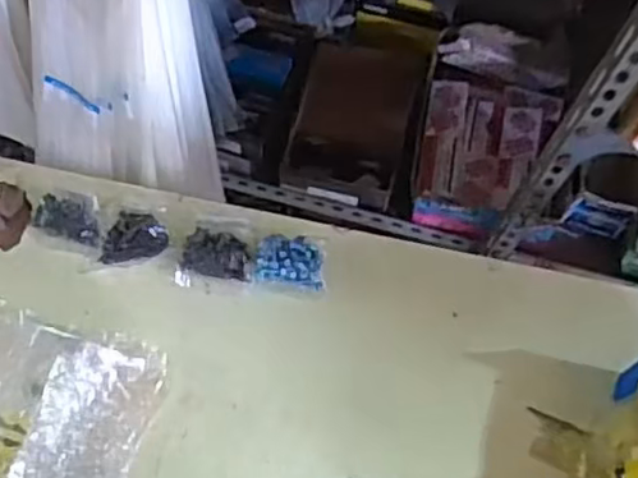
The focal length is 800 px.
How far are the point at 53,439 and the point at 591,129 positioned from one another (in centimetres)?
53.5

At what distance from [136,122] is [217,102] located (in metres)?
0.140

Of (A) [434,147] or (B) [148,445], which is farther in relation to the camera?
(A) [434,147]

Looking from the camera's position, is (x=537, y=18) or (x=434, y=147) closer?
(x=434, y=147)

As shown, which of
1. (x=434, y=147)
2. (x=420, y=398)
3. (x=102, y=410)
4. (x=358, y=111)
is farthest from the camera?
(x=358, y=111)

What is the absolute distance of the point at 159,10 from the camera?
629mm

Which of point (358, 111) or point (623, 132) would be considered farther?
point (358, 111)

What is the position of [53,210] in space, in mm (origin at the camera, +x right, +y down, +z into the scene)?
(-244, -27, 715)

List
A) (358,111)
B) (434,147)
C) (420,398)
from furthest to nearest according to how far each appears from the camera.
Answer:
1. (358,111)
2. (434,147)
3. (420,398)

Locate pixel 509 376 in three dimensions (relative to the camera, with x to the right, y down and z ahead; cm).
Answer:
(16.0, 11.7, 70.9)

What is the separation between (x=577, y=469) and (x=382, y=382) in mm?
164

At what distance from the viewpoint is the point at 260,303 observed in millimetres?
711

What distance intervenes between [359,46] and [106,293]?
0.549 metres

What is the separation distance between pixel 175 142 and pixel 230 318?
0.571 ft

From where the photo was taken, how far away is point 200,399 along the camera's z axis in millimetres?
677

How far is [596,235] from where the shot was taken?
3.281 feet

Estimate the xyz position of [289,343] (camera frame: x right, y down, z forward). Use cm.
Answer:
(-2.7, 9.1, 70.3)

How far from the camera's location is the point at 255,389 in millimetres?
686

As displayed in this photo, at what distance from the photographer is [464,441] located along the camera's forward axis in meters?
0.682

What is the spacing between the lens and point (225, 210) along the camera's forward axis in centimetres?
73.6

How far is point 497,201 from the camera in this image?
0.968 metres

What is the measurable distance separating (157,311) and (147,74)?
20.6cm

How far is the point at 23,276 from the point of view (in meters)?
0.710
